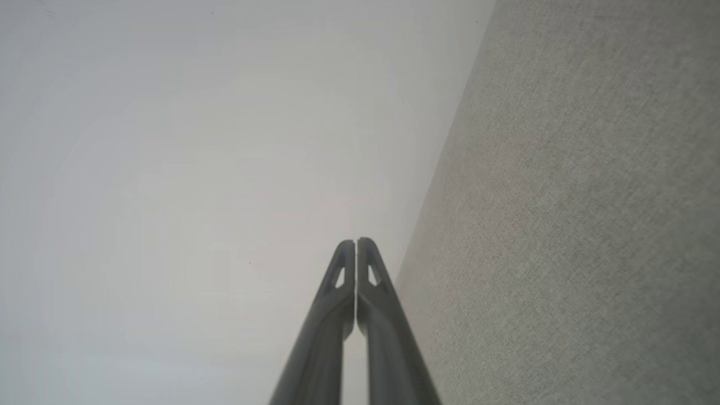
Operator: What's the range from the camera to pixel x=631, y=63? No need to be exact. Reply in plain English.
Robot: The distance from the camera to pixel x=631, y=63 is 6 in.
Operator: For this image, determine the depth of pixel x=657, y=290. No need to be exact. Reply in plain English.
Robot: The distance from the camera to pixel x=657, y=290 comes out to 5 in.
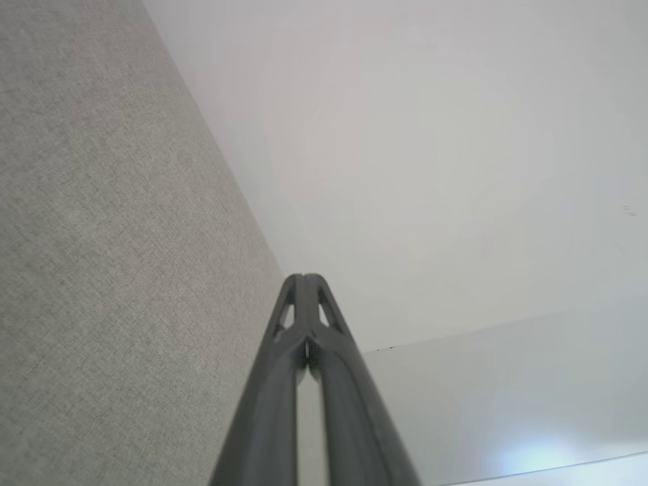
Operator: What's the range from the camera to pixel x=273, y=214? No need to be exact. Reply in plain English.
Robot: The distance from the camera to pixel x=273, y=214 is 26 in.
Operator: For this image, determine the depth of pixel x=195, y=187. No need to be exact. Reply in plain English.
Robot: The distance from the camera to pixel x=195, y=187 comes out to 12 in.
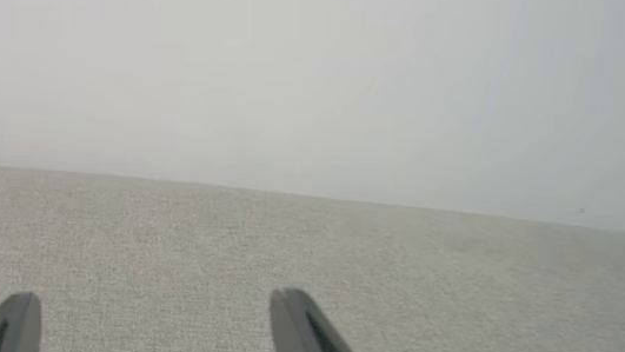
Operator: What's the range from the camera to pixel x=540, y=184? No need to be exact. Reply in plain English.
Robot: The distance from the camera to pixel x=540, y=184 is 33 in.
Operator: For this image, determine the depth of pixel x=98, y=120. No need to be exact. Reply in plain English.
Robot: The distance from the camera to pixel x=98, y=120 comes out to 26 in.
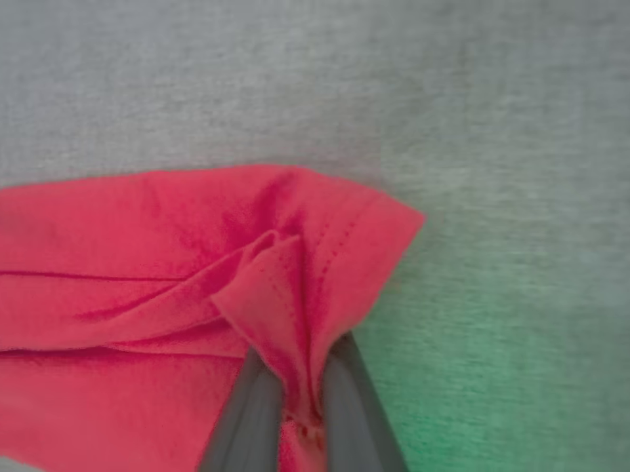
Operator: What's the range from the camera to pixel x=71, y=73? No need to be exact. Reply in plain English.
Robot: The distance from the camera to pixel x=71, y=73 is 4 in.
Operator: For this image, determine the depth of pixel x=501, y=327. No need to be exact. Reply in plain English.
Robot: The distance from the camera to pixel x=501, y=327 comes out to 4 in.
